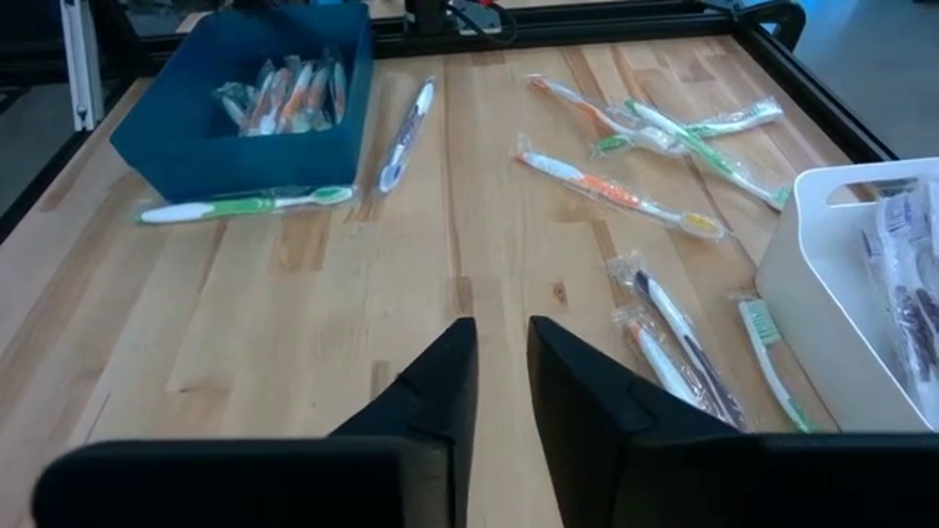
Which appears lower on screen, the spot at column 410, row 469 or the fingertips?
The spot at column 410, row 469 is lower in the photo.
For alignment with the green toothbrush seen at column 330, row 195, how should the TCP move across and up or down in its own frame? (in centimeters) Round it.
The alignment correction needed for the green toothbrush seen at column 330, row 195 in the gripper's frame is 13 cm to the left and 3 cm down.
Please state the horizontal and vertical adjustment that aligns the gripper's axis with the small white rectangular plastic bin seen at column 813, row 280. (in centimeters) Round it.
The gripper should go 18 cm to the right and 5 cm down.
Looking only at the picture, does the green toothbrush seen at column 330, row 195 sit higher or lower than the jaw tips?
In the picture, the green toothbrush seen at column 330, row 195 appears higher than the jaw tips.
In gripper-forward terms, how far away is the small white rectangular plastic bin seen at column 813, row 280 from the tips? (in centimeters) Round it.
14 cm more.
